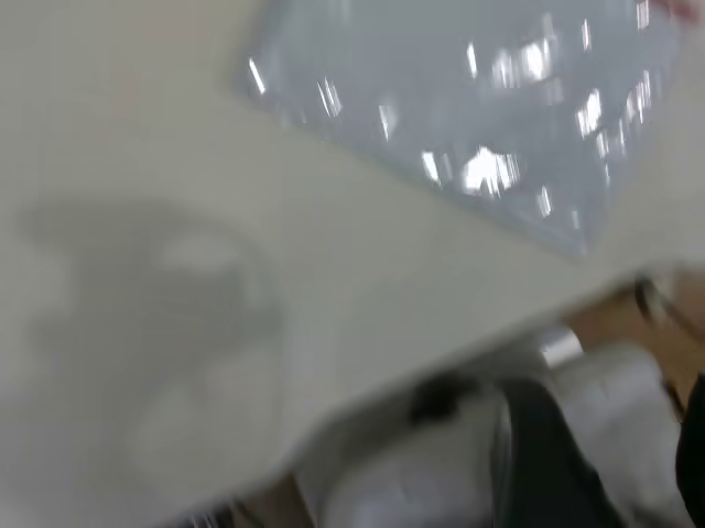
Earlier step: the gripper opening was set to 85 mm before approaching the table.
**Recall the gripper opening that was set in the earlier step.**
85 mm

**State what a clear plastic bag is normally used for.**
Holding or packaging items

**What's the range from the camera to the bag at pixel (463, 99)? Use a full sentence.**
The camera's distance to the bag at pixel (463, 99) comes out to 0.526 metres.

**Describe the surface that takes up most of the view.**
It is a plain, smooth, pale surface like a tabletop.

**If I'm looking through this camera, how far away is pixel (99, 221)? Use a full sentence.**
The camera's distance to pixel (99, 221) comes out to 0.451 metres.

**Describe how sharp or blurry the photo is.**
The photo is blurry, with streaked highlights that suggest motion.

